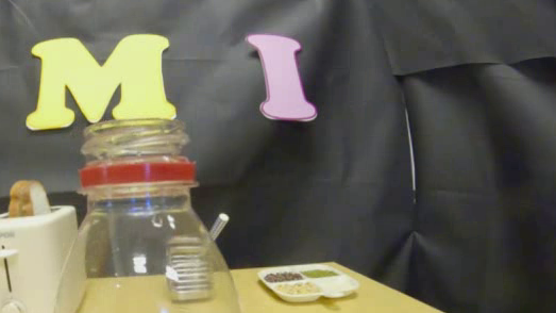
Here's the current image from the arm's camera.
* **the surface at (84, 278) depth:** 7.8 centimeters
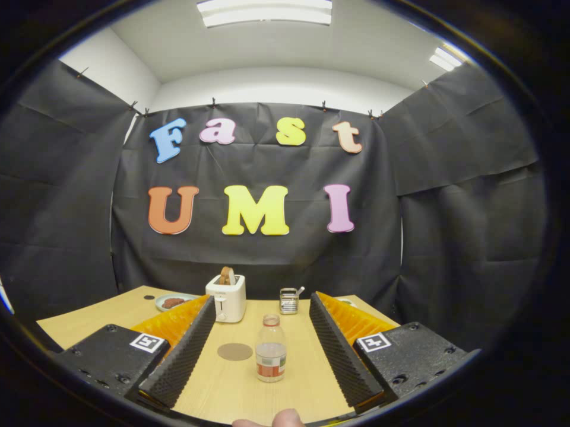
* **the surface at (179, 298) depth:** 69.5 centimeters
